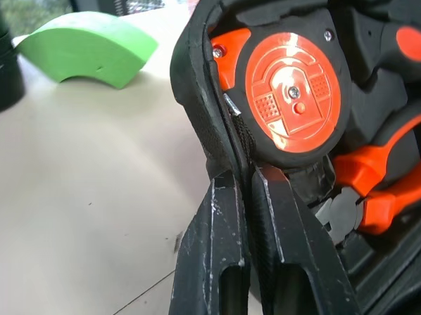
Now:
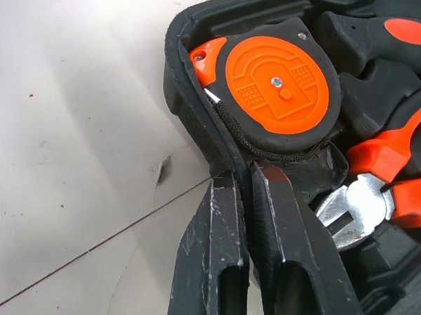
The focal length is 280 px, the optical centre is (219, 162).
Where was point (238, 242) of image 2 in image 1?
on the gripper
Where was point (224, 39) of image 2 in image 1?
moved
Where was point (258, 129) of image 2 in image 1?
moved
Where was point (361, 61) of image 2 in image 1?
moved
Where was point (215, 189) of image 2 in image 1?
on the gripper
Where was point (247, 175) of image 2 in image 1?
on the gripper
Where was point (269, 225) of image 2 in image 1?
on the gripper
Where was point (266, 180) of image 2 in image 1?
on the gripper
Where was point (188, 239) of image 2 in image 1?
on the gripper
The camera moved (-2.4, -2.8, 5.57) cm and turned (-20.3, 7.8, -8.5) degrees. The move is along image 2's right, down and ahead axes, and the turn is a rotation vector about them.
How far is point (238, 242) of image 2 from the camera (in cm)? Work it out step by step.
In image 1: it moves with the camera, so can't triangulate
Depth ≈ 6.0 cm
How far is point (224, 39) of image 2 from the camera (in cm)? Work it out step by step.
In image 1: it moved, so can't triangulate
Depth ≈ 10.3 cm
